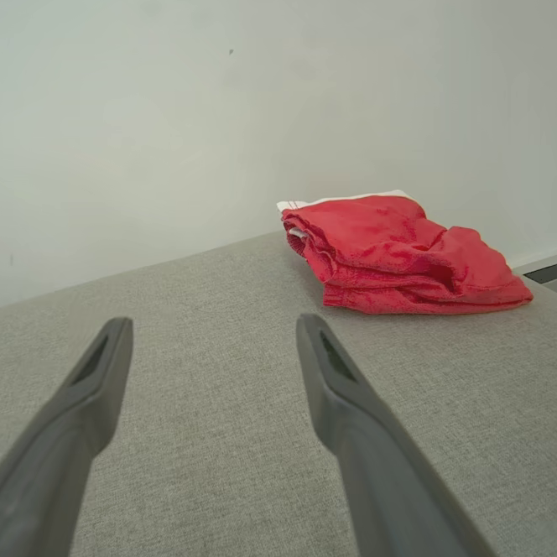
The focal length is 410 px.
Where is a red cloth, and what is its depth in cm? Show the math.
Location: (394, 263)
Opposite edges: (300, 253), (502, 255)
Span in pixels = sqrt((502 - 300)^2 + (255 - 253)^2) = 202 px
Actual span ≈ 14.9 cm
Distance from the camera = focal length * actual span / span in pixels = 410 * 14.9 / 202 = 30.2 cm
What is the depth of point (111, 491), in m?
0.210
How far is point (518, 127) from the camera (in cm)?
67.9
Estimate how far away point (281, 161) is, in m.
0.622
